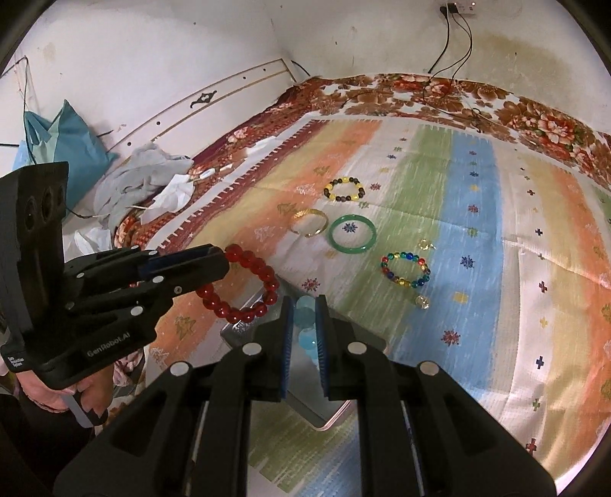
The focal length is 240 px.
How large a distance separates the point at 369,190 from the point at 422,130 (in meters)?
0.33

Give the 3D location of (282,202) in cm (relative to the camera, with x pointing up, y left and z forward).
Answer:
(8.8, 4.6, 45.8)

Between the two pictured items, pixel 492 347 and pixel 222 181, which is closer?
pixel 492 347

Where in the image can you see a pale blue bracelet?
[305,320]

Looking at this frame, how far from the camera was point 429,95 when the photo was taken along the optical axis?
27.44 inches

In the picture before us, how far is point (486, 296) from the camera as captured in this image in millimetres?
229

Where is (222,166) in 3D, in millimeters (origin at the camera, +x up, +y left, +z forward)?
(248, 252, 657)

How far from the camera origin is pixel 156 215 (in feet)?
1.70

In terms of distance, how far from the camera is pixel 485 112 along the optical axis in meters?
0.56

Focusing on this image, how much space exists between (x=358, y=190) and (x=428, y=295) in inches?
9.52

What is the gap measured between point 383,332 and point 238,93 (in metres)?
1.15

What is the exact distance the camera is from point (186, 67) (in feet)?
2.34

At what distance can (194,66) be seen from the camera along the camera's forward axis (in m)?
0.74

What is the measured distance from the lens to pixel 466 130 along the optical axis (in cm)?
51.2

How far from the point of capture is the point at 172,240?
0.45 meters

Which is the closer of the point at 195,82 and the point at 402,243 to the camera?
the point at 402,243

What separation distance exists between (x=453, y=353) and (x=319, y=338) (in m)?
0.20

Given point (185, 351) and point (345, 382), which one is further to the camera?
point (185, 351)
